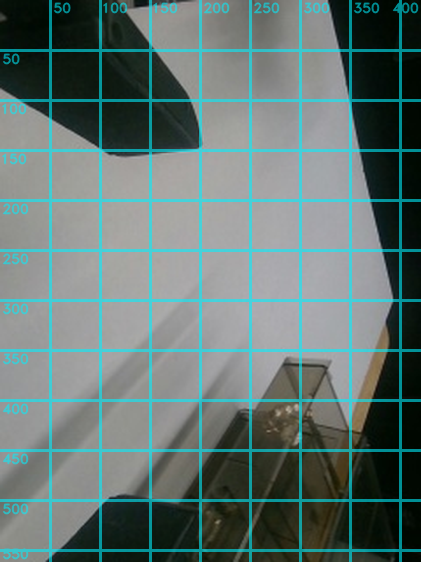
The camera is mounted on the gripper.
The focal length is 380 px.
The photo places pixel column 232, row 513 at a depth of 166 millimetres.
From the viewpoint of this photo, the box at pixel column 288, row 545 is 216 millimetres away.
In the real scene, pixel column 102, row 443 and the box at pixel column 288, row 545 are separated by 122 millimetres, point to point.
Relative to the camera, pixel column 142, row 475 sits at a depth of 238 millimetres.
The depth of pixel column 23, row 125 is 187 millimetres.
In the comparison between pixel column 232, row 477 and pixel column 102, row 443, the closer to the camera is pixel column 232, row 477.
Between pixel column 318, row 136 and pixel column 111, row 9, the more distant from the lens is pixel column 318, row 136.
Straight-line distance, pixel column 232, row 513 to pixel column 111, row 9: 182 millimetres.
